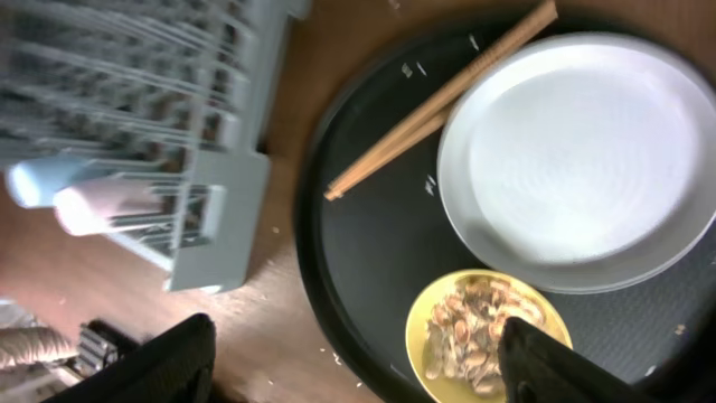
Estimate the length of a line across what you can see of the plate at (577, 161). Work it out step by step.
Physical size ≈ 19.0 cm
Opposite edges: (577, 35), (577, 292)
Size in pixels = 292 - 35 = 257 px
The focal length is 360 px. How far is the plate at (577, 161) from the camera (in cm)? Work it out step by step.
Distance from the camera = focal length × physical size / size in pixels = 360 × 19.0 / 257 = 26.6 cm
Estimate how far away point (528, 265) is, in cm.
29.6
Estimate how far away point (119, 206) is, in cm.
41.4
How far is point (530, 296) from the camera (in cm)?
26.5
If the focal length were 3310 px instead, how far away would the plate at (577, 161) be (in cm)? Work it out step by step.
Distance from the camera = focal length × physical size / size in pixels = 3310 × 19.0 / 257 = 244.7 cm
